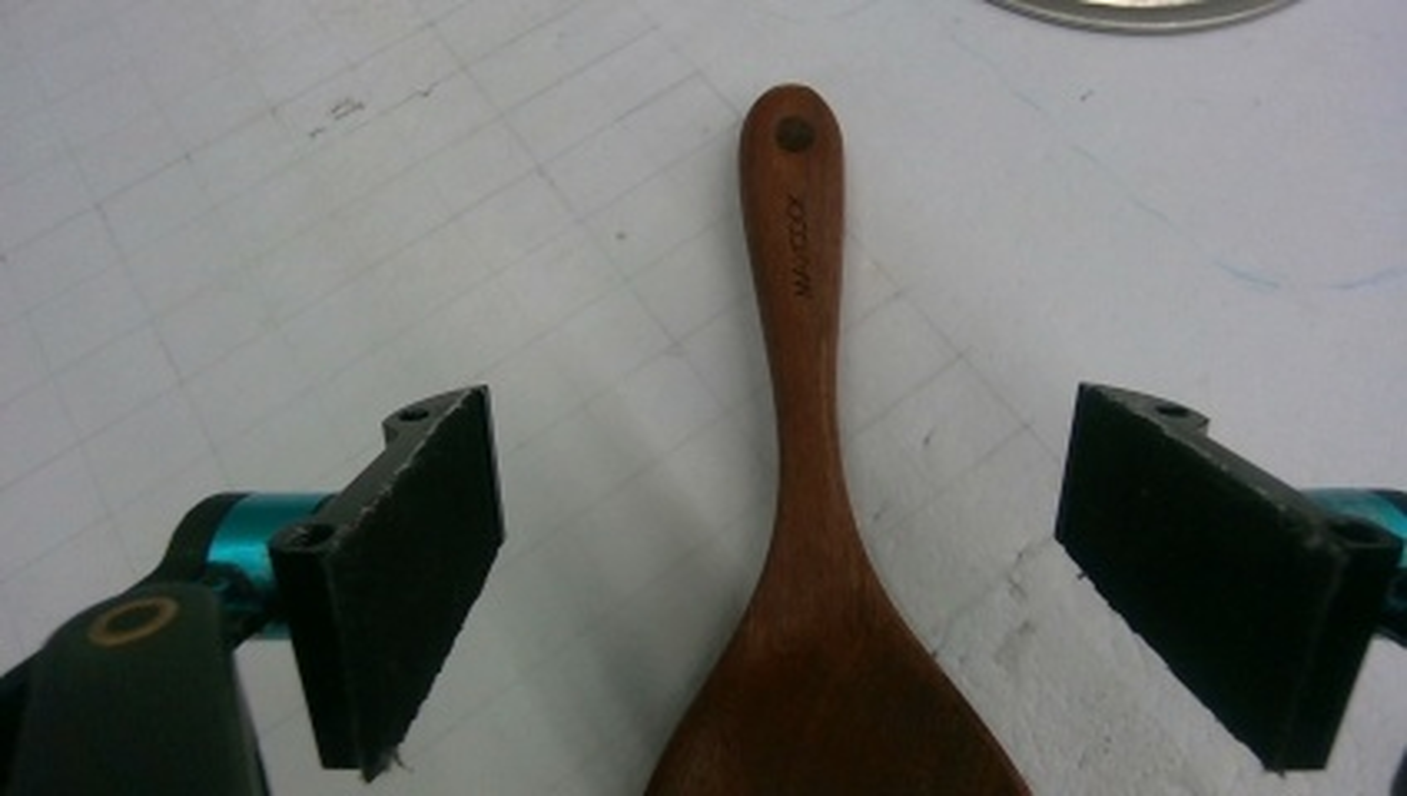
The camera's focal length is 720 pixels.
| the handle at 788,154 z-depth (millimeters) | 158 |
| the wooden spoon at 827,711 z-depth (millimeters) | 128 |
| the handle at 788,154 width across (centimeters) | 1.6 |
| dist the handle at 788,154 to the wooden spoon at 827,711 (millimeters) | 114 |
